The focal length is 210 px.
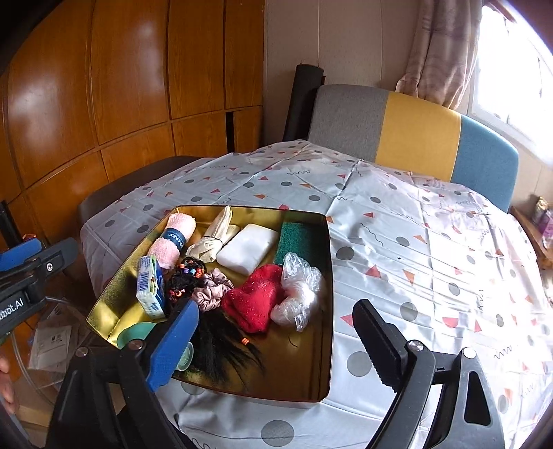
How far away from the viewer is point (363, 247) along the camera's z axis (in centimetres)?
35.0

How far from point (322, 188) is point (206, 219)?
30.4 cm

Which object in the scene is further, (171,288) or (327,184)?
(327,184)

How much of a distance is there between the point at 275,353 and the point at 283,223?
205 mm

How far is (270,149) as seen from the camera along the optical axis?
2.855ft

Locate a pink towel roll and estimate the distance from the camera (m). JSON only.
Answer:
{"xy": [175, 240], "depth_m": 0.313}

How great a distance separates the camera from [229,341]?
8.34 inches

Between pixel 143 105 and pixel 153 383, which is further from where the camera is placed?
pixel 143 105

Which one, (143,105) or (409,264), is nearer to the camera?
(409,264)

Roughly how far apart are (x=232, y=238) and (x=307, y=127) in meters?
1.017

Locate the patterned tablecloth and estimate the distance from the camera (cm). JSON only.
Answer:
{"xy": [415, 242], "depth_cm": 37.2}

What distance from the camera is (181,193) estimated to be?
0.522 meters

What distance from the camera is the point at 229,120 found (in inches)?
45.04

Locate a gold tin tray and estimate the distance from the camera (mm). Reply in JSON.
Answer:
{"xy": [327, 273], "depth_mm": 246}

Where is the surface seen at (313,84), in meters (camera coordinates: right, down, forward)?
(0.221, -0.899, 0.962)

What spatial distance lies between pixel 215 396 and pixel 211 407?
13 millimetres

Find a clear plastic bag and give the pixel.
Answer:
(301,287)

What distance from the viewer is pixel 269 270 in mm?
261

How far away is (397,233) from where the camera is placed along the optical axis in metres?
0.392

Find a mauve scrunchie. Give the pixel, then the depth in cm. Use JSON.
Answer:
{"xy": [211, 290], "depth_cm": 22.7}

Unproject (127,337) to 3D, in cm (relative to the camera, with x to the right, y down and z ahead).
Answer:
(-16.0, 10.5, 17.2)

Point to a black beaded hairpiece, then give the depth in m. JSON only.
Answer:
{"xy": [221, 345], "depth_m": 0.207}

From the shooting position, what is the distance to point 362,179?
0.572 meters
